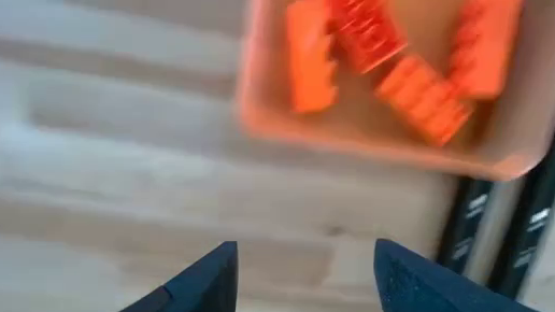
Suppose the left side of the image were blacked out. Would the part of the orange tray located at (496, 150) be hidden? No
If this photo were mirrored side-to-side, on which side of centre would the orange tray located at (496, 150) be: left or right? Left
